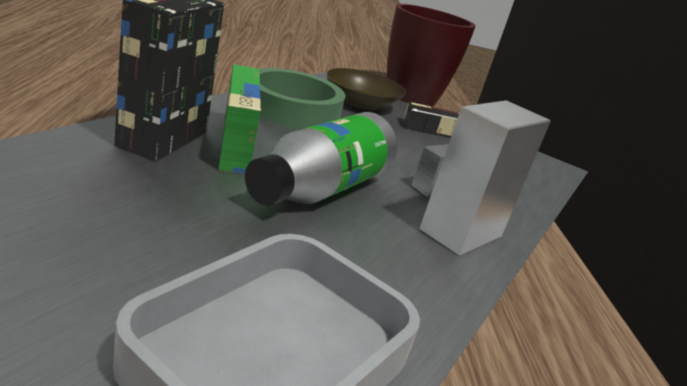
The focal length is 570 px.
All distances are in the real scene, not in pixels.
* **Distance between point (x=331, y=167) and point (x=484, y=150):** 0.095 m
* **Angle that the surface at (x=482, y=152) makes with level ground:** 90 deg
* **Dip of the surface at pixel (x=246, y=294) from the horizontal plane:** 0 deg
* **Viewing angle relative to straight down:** 63 deg
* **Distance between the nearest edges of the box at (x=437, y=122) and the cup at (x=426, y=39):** 0.057 m
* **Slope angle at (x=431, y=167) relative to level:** 90 deg
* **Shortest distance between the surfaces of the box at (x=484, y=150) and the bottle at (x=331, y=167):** 0.050 m
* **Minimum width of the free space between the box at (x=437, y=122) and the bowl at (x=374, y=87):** 0.010 m
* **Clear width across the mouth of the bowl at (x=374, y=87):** 0.084 m
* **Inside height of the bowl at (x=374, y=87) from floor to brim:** 0.018 m
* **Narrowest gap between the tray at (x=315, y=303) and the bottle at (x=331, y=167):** 0.043 m
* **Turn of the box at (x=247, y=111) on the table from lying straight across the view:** 82 deg
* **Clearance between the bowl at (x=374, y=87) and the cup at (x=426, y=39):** 0.013 m
